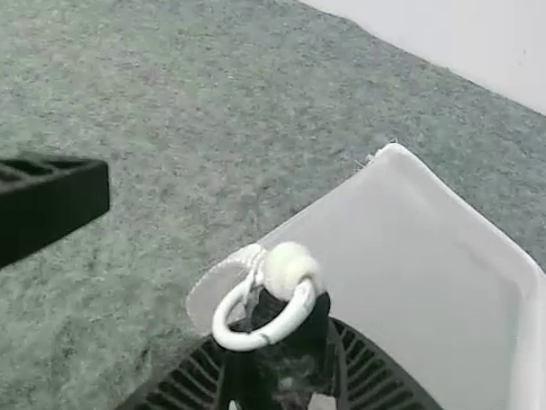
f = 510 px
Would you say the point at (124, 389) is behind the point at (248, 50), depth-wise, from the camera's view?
No.
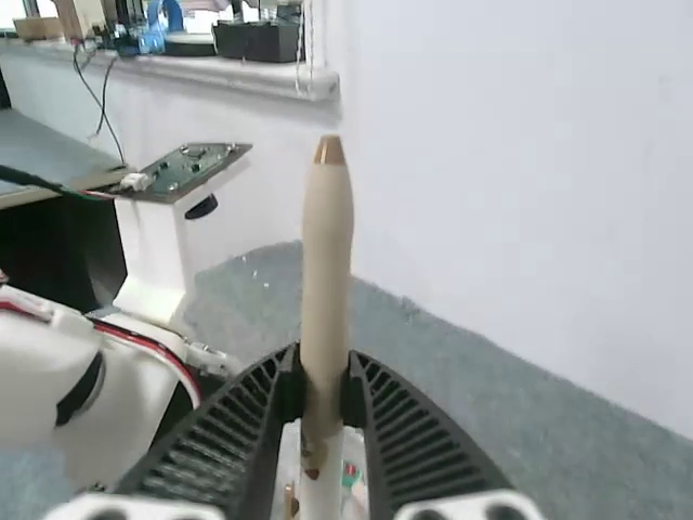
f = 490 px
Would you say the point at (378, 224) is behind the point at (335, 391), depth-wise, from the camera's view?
Yes.
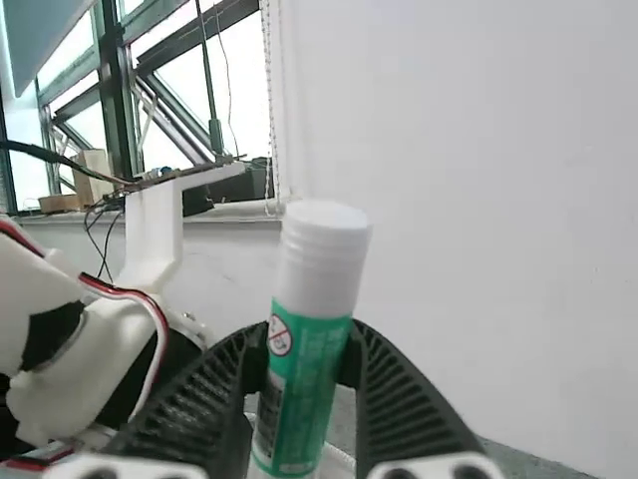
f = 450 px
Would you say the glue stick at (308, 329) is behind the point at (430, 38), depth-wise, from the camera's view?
No.
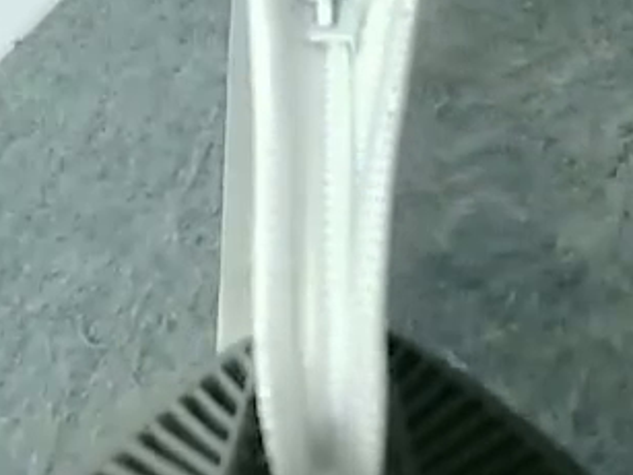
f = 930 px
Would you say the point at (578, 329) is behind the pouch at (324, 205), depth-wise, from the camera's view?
Yes.
